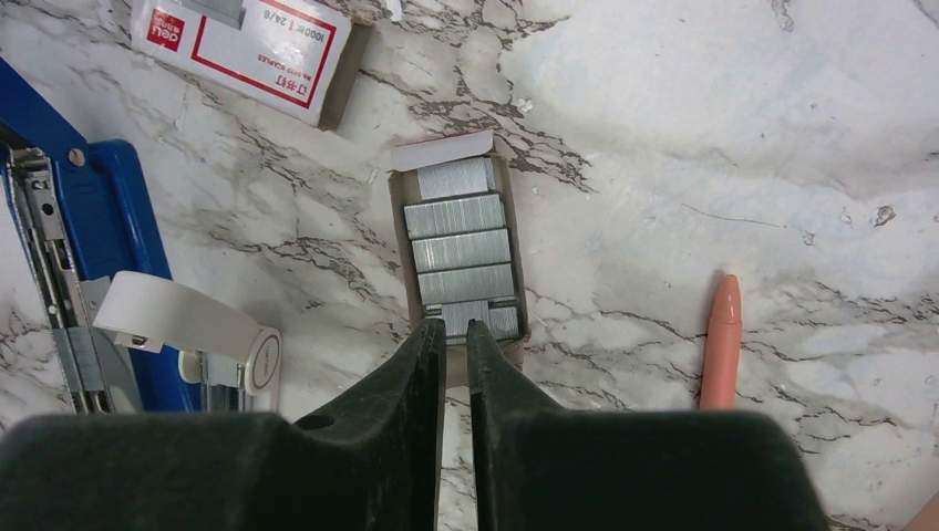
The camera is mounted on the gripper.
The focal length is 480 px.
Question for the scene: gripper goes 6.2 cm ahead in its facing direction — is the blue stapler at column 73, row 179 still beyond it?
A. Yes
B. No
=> B
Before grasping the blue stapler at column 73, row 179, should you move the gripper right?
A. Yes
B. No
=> B
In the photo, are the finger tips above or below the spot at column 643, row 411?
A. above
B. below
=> A
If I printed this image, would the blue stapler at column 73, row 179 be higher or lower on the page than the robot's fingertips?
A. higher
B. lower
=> A
